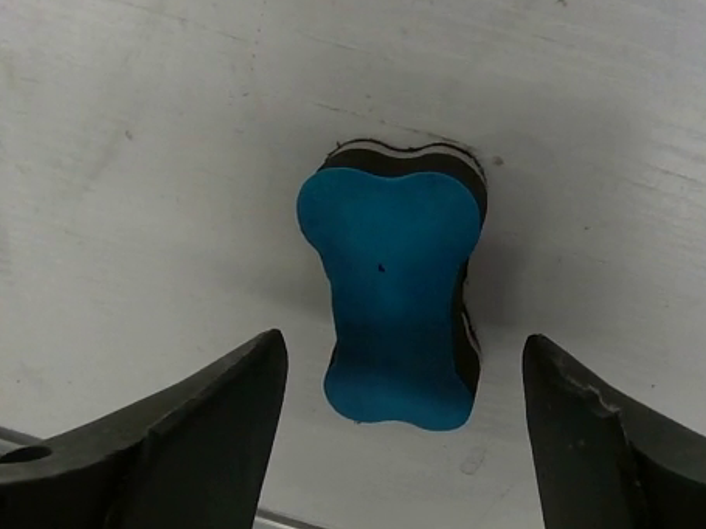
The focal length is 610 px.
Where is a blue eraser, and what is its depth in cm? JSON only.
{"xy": [391, 217], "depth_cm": 12.6}
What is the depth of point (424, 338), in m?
0.143
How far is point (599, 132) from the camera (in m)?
0.131
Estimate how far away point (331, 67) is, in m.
0.132
